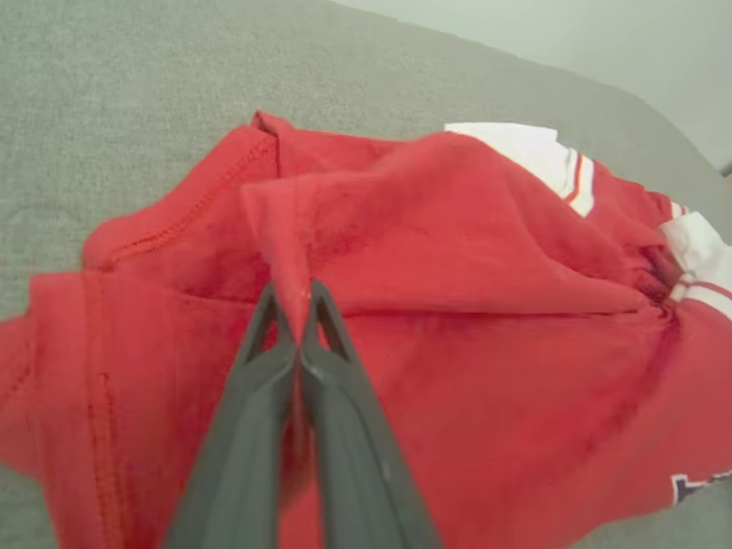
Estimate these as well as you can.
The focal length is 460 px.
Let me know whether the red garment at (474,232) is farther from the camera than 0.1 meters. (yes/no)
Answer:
yes
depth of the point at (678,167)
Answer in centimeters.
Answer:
The depth is 51.4 centimeters.
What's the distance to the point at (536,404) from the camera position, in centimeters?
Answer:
Estimated at 18.5 centimeters.
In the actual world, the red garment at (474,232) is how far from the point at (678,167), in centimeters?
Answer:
approx 43.5 centimeters
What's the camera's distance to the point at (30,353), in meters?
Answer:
0.101 meters from the camera.
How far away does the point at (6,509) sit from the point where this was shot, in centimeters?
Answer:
That's 9.7 centimeters.
